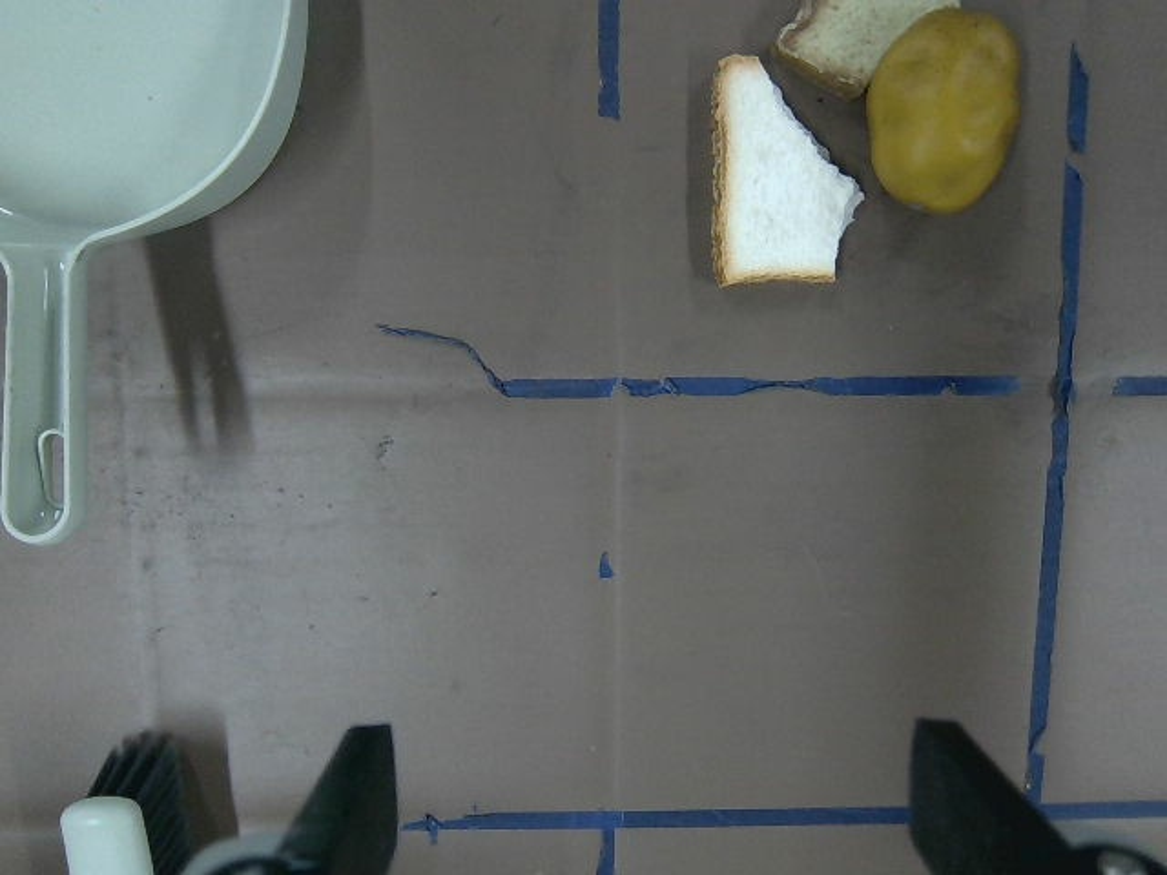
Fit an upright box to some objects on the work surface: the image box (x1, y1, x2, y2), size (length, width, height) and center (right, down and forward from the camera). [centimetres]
yellow potato: [866, 9, 1021, 213]; [8.6, 6.4, 4.8]; [16.4, -15.1, 39.9] cm

